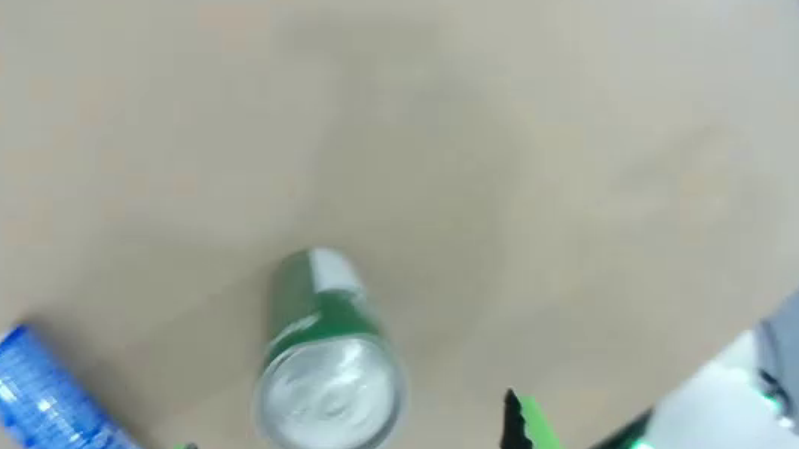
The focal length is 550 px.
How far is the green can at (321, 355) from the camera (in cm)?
18.6
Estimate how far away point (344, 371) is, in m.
0.177
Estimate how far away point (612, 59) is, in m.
0.286
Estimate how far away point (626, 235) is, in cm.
31.7
